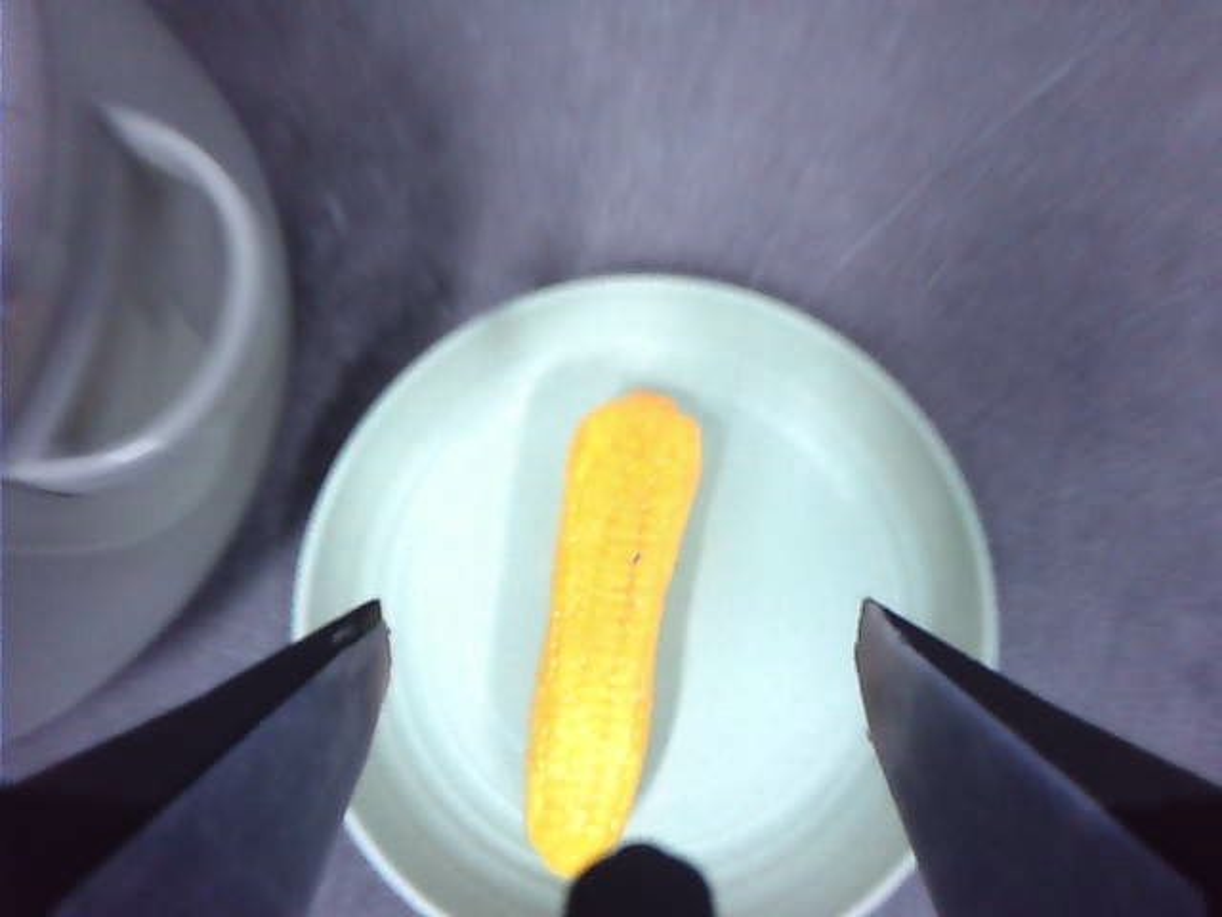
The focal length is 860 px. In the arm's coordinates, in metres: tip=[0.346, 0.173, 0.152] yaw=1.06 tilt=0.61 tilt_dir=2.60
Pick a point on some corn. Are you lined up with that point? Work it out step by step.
Corn: pixel (615, 618)
Where the gripper would land, going straight down: (612, 639)
Offset right in the picture ≈ 0.000 m
Offset up in the picture ≈ 0.006 m
Picture right, in the arm's axes = (cos(yaw), sin(yaw)) = (cos(1.06), sin(1.06)) = (0.489, 0.872)
Picture up, in the arm's axes = (-sin(yaw), cos(yaw)) = (-0.872, 0.489)
Move = offset right × picture right + offset up × picture up = 0.000 × (0.489, 0.872) + 0.006 × (-0.872, 0.489) = (-0.005, 0.003) m
New position = tip + move = (0.346, 0.173) + (-0.005, 0.003) = (0.341, 0.176) m
Length of the move = √((-0.005)² + 0.003²) = 0.006 m
Lined up (within 0.02 m)? 0.006 < 0.02, so yes
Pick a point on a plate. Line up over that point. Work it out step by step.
Plate: pixel (842, 518)
Where the gripper would land, going straight down: (612, 639)
Offset right in the picture ≈ 0.074 m
Offset up in the picture ≈ 0.040 m
Picture right, in the arm's axes = (cos(yaw), sin(yaw)) = (cos(1.06), sin(1.06)) = (0.489, 0.872)
Picture up, in the arm's axes = (-sin(yaw), cos(yaw)) = (-0.872, 0.489)
Move = offset right × picture right + offset up × picture up = 0.074 × (0.489, 0.872) + 0.040 × (-0.872, 0.489) = (0.001, 0.084) m
New position = tip + move = (0.346, 0.173) + (0.001, 0.084) = (0.347, 0.257) m
Length of the move = √(0.001² + 0.084²) = 0.084 m
Lined up before the move (within 0.02 m)? 0.084 ≥ 0.02, so no
